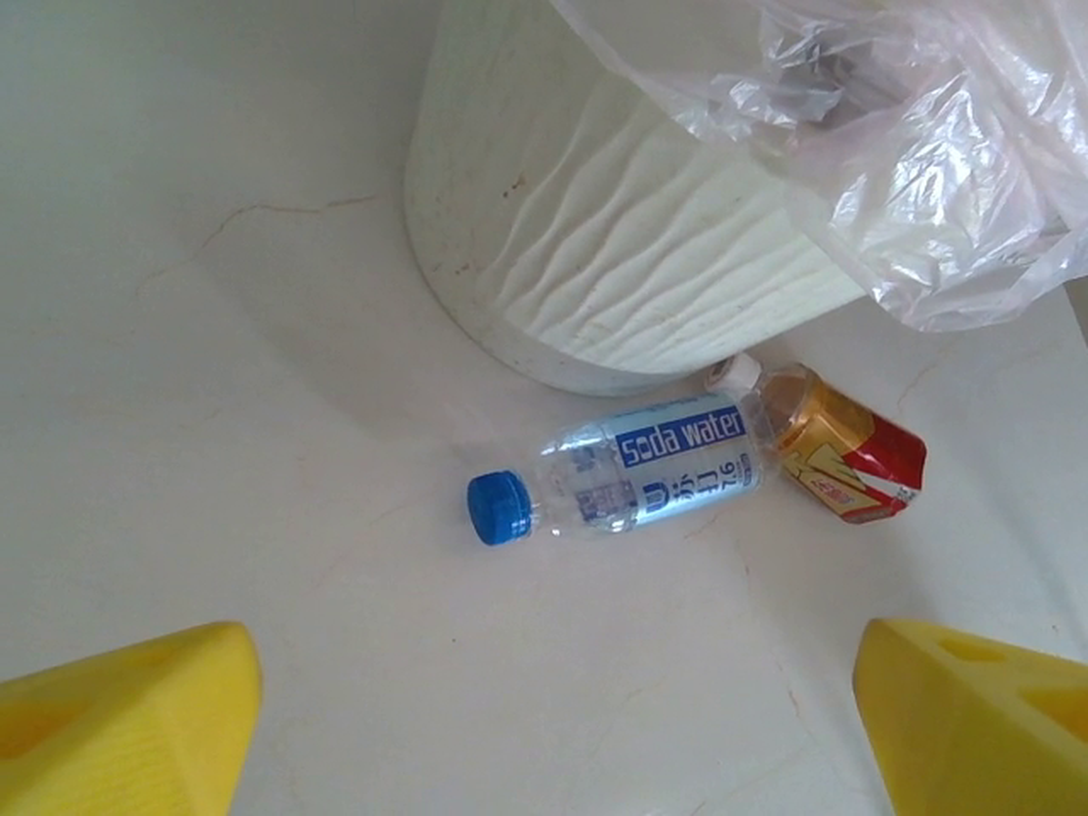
Prompt: With only a small cloth at hand, which would be easier to cover completely, the blue-capped bottle at (624, 471) or the blue cap at (500, 509)?
Response: the blue cap

Prompt: Which word should go in the gap of 'in real life, the blue cap at (500, 509) is ___ than the blue-capped bottle at (624, 471)', bigger or smaller?
Response: smaller

